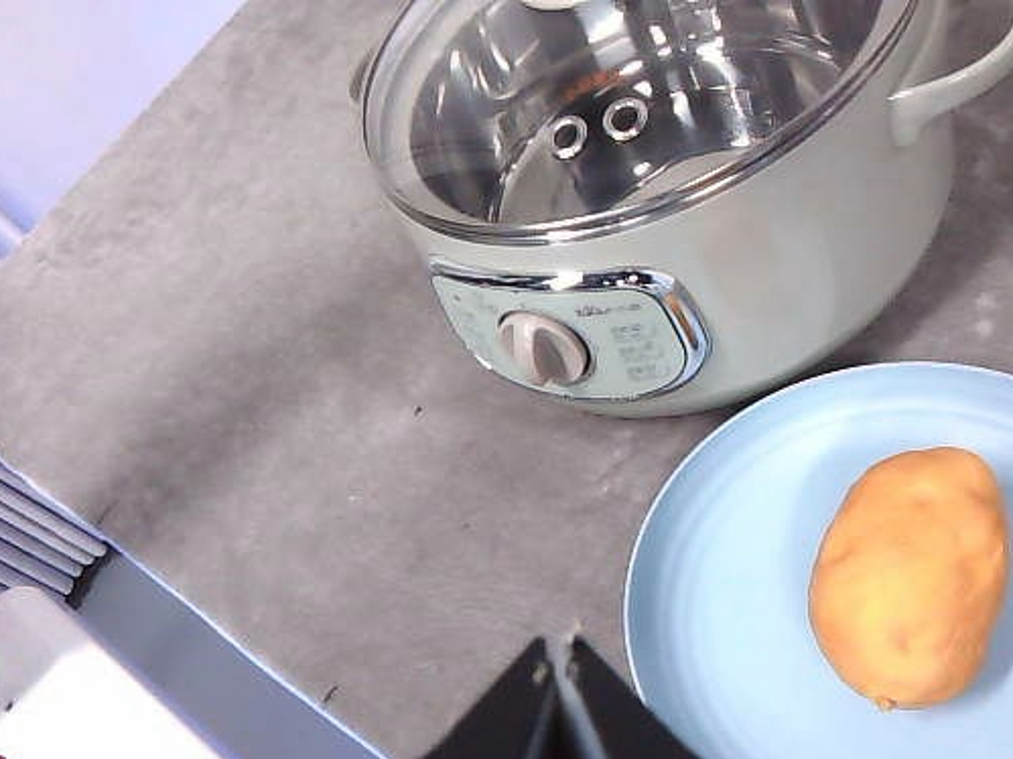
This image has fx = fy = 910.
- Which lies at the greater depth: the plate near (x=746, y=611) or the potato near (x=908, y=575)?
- the plate
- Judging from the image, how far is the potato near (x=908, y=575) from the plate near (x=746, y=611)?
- 8.5 centimetres
